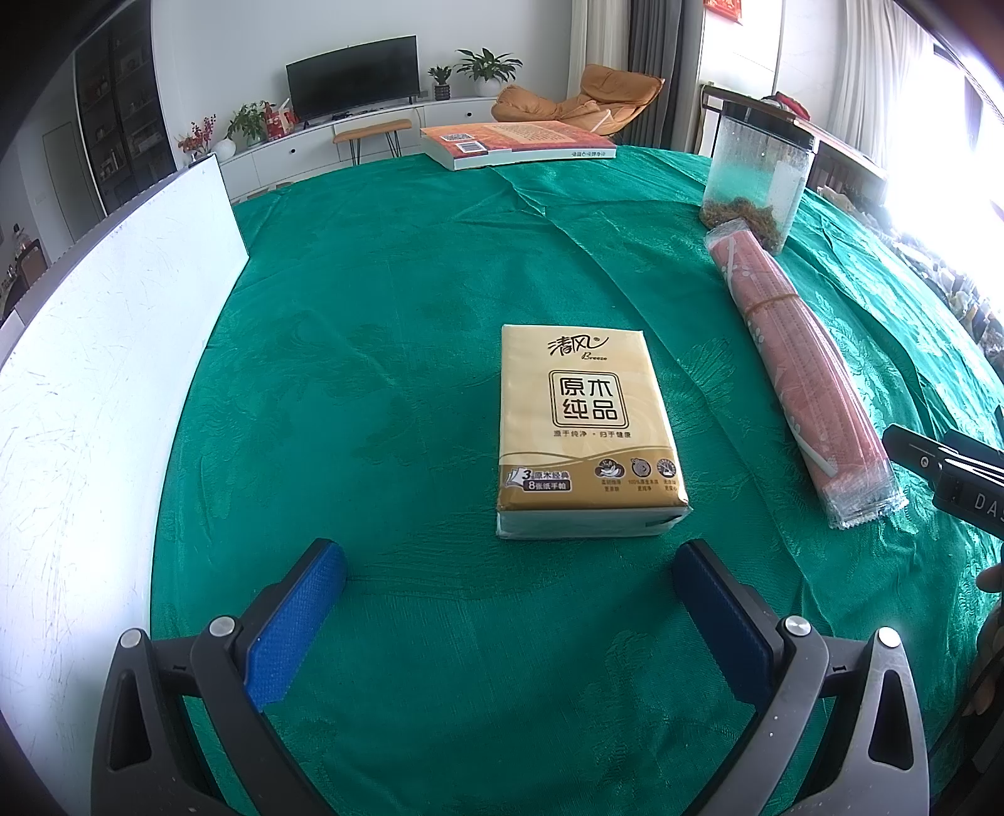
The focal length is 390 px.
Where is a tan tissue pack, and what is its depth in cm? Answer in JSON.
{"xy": [587, 432], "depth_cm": 10.8}
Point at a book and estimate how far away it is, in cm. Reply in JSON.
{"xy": [515, 143], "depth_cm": 33.6}
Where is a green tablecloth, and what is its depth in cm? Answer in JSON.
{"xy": [389, 301], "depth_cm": 18.8}
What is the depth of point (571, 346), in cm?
12.8
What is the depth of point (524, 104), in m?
1.476
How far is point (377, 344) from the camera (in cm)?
16.7
